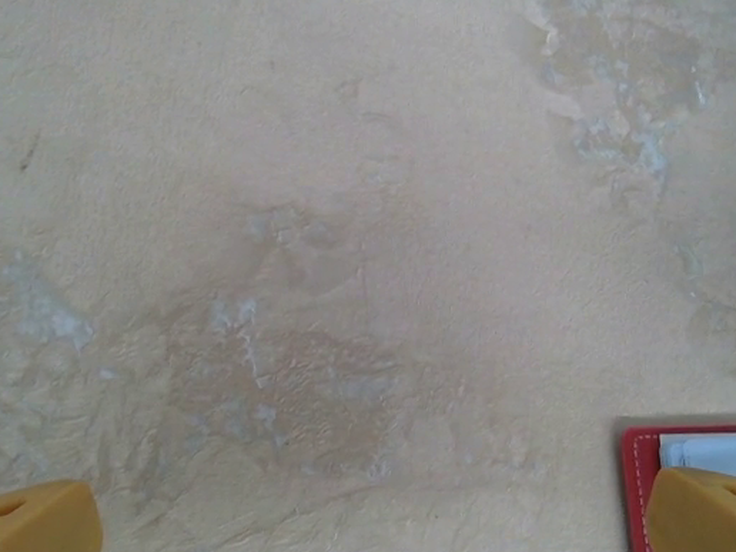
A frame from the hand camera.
[request] Estimate depth: the holder seen at (728, 451). Give it in centimetres.
[reply] ~18.4 centimeters.
[request] From the camera, how far is the spot at pixel (323, 323)? Give it in centimetres.
[reply] ~17.7 centimeters.
[request] Need to know the nearer one: the spot at pixel (114, 163) or the spot at pixel (77, 458).
[reply] The spot at pixel (77, 458).
[request] Who is nearer to the camera, the spot at pixel (579, 327) or the spot at pixel (711, 136)?
[reply] The spot at pixel (579, 327).
[request] the depth at the spot at pixel (504, 462)? Give it in centimetres.
[reply] ~17.7 centimeters.
[request] i need the depth for the spot at pixel (82, 491)
Give it in centimetres.
[reply] ~9.1 centimeters.
[request] Any idea how far the spot at pixel (504, 462) is from the holder seen at (728, 451)? Give it in centimetres.
[reply] ~7.8 centimeters.
[request] distance the spot at pixel (579, 327) and the spot at pixel (82, 491)
Give it in centimetres.
[reply] ~16.3 centimeters.
